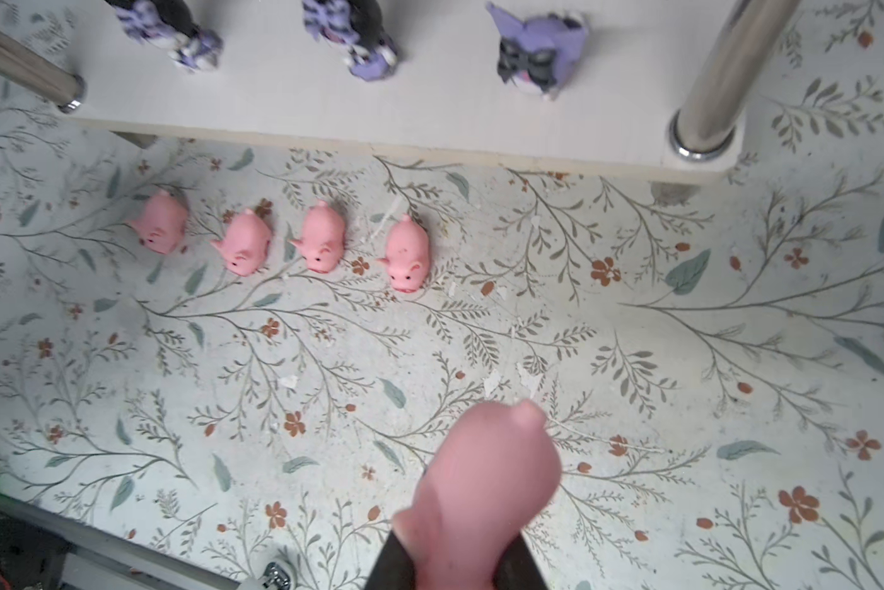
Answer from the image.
Question: Do you know how wide the pale toy at column 241, row 247 is?
Answer: around 0.041 m

Question: How distant is the paler purple figurine at column 540, row 42 from the pig at column 489, row 481?
Answer: around 0.197 m

